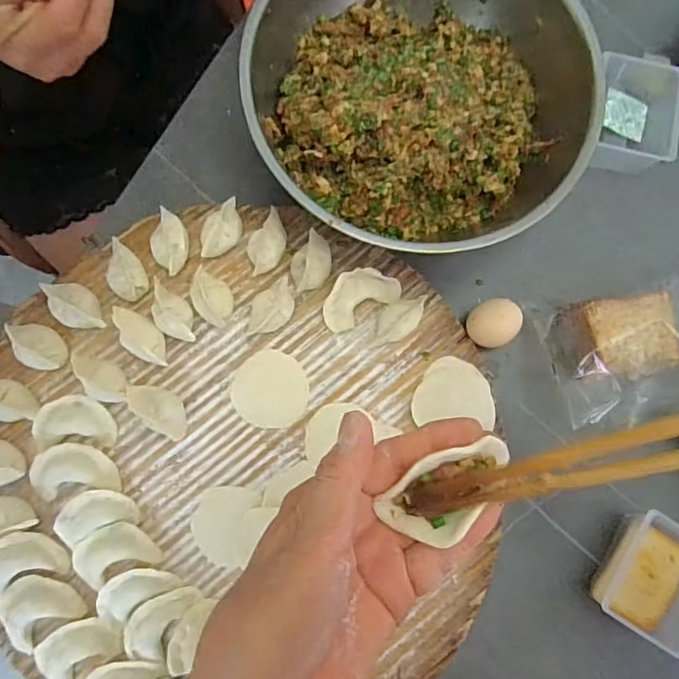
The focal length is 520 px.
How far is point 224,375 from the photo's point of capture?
16.93 inches

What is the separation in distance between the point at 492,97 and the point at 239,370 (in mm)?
305

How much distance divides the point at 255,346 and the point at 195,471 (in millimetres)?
112

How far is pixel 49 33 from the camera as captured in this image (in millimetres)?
331

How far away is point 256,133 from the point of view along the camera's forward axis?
1.268 feet

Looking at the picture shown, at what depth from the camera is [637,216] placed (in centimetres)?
47.4

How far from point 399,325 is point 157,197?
243 millimetres

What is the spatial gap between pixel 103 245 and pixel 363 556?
0.356 m

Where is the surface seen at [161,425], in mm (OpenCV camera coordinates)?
(-139, 68, 407)

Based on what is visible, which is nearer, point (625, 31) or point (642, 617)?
point (642, 617)

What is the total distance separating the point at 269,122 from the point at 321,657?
14.94 inches

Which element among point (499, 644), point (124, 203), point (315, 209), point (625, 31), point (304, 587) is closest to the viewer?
point (304, 587)

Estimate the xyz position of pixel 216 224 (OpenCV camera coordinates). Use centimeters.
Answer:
(-9.9, -9.1, 42.6)

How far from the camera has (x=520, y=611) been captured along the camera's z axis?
0.427m

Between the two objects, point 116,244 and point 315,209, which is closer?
point 315,209

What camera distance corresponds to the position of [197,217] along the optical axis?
1.489ft

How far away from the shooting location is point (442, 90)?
43.4 cm

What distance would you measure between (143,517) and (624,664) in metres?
0.414

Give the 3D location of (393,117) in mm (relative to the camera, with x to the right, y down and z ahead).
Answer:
(44, -176, 428)

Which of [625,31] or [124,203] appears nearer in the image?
[124,203]

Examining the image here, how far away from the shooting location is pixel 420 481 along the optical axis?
221 mm

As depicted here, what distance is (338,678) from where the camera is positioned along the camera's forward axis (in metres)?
0.185

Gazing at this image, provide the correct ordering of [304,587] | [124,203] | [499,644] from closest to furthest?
[304,587] → [499,644] → [124,203]
